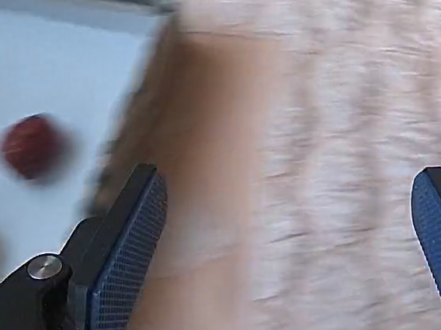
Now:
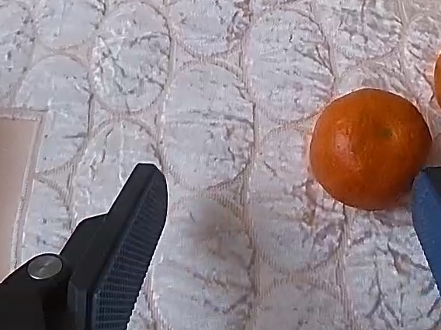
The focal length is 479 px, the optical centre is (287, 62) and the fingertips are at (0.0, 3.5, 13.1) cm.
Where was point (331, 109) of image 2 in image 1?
out of view
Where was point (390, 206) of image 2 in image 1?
out of view
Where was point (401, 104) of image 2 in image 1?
out of view
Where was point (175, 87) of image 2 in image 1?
[379, 29]
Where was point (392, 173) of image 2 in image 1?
out of view
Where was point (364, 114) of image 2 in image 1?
out of view
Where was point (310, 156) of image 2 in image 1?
out of view
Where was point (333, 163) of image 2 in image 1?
out of view
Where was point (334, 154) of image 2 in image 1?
out of view
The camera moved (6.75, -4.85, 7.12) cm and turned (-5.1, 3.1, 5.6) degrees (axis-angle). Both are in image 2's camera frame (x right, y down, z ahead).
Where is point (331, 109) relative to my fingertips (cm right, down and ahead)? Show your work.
In image 1: out of view, so can't triangulate
Depth: about 13.1 cm
Right of the camera = (x - centre x) * depth / focal length = (331 - 287) * 13.1 / 479 = 1.2 cm
Down from the camera = (y - centre y) * depth / focal length = (109 - 62) * 13.1 / 479 = 1.3 cm
Offset = (right, down, depth) - fingertips = (1.2, 1.3, 13.1) - (0.0, 3.5, 13.1) = (1.2, -2.2, 0.0) cm
Between the fingers? no
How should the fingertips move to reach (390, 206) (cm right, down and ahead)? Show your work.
In image 1: out of view, so can't triangulate
Depth: about 13.9 cm
Right of the camera: about 3.2 cm
Down from the camera: about 4.4 cm
Offset = (right, down, depth) - fingertips = (3.2, 4.4, 13.9) - (0.0, 3.5, 13.1) = (3.2, 0.9, 0.8) cm
Between the fingers? maybe
